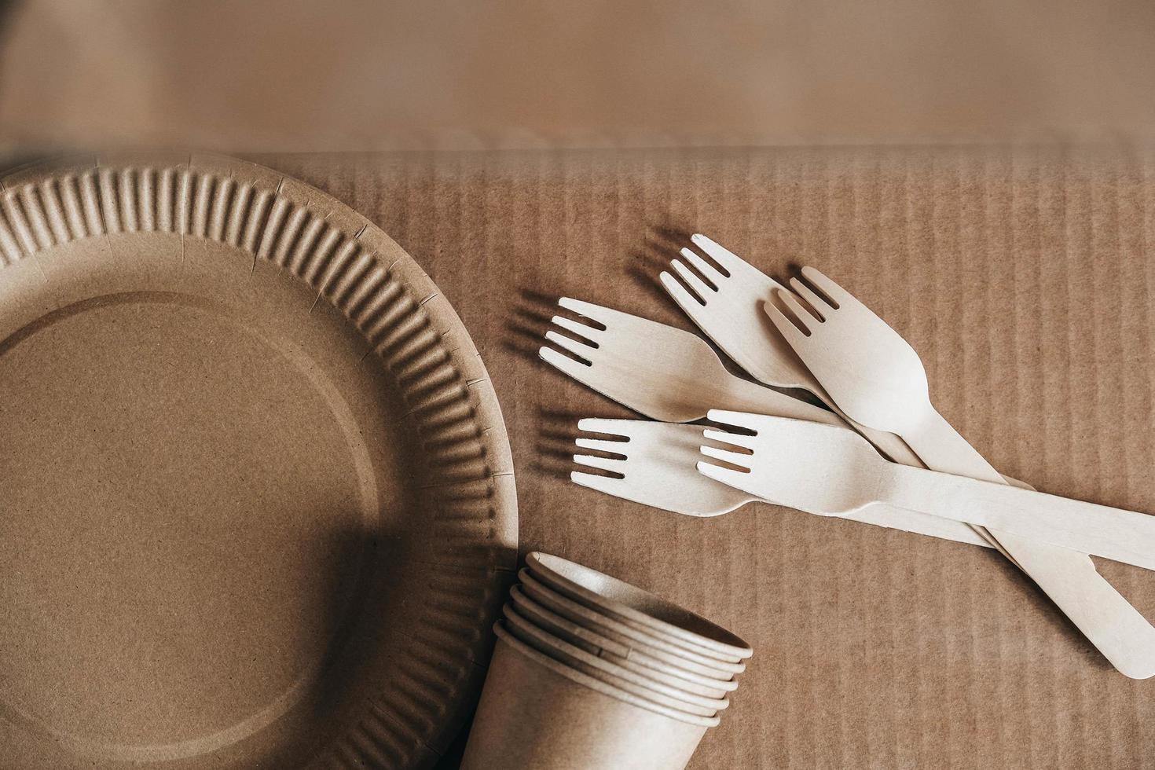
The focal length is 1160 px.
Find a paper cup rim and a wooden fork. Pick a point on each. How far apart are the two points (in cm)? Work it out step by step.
Paper cup rim: at (597, 683), depth ~ 33.0 cm
Wooden fork: at (698, 494), depth ~ 37.9 cm
Difference in the image plane ~ 5.9 cm
Depth difference = 37.9 - 33.0 = 4.9 cm
Total distance = sqrt(difference in the image plane**2 + depth difference**2) = sqrt(5.9**2 + 4.9**2) = 7.7 cm
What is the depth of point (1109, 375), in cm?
38.3
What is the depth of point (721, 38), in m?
0.127
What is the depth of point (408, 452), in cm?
38.5
